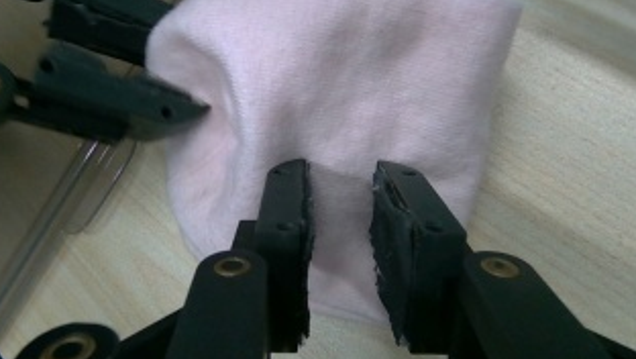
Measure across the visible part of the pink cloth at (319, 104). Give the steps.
Physical size ≈ 7.4 cm
Endpoints: (157, 29), (478, 178)
Apparent size = sqrt((478 - 157)^2 + (178 - 29)^2) = 354 px
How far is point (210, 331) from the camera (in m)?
0.05
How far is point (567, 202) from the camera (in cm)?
10.6
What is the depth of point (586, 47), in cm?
10.9
